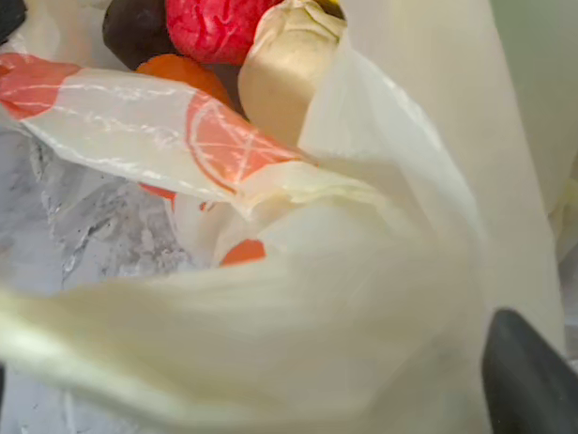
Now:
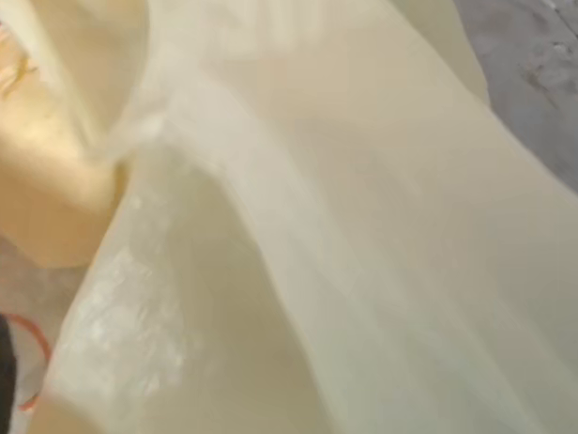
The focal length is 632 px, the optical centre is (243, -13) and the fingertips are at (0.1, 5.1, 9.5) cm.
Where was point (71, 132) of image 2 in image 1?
[307, 55]
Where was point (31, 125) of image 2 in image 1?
[284, 56]
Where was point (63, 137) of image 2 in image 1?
[301, 62]
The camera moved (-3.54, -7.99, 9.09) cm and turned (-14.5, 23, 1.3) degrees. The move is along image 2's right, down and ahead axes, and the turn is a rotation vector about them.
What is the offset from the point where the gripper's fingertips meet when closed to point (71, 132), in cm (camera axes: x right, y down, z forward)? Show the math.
In image 1: (307, 55)
Lens distortion: small
Without the rotation = (307, 55) rotated by (14.5, -23, -1.3) degrees = (45, -107)
Shift in y = -107 − 132 = -239 px
Pixels from centre = -107 − (-13) = -94 px
Depth = (focal length × move down − pixels from centre × move ahead) ÷ shift = (632 × (-7.99) − (-94) × 9.09) ÷ (-239) = (-5049.68 − (-854.46)) ÷ (-239) = -4195.22 ÷ (-239) = 17.6 cm
Right of the camera ≈ -4.8 cm
Down from the camera ≈ 3.8 cm
From the fingertips = (right, down, depth) − fingertips = (-4.8, 3.8, 17.6) − (0.1, 5.1, 9.5) = (-4.9, -1.3, 8.1) cm
Between the fingers? no
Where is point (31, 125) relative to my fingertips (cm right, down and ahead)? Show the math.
In image 1: (284, 56)
Lens distortion: small
Without the rotation = (284, 56) rotated by (14.5, -23, -1.3) degrees = (20, -106)
Shift in y = -106 − 125 = -231 px
Pixels from centre = -106 − (-13) = -93 px
Depth = (focal length × move down − pixels from centre × move ahead) ÷ shift = (632 × (-7.99) − (-93) × 9.09) ÷ (-231) = (-5049.68 − (-845.37)) ÷ (-231) = -4204.31 ÷ (-231) = 18.2 cm
Right of the camera ≈ -6.1 cm
Down from the camera ≈ 3.7 cm
From the fingertips = (right, down, depth) − fingertips = (-6.1, 3.7, 18.2) − (0.1, 5.1, 9.5) = (-6.2, -1.4, 8.7) cm
Between the fingers? no
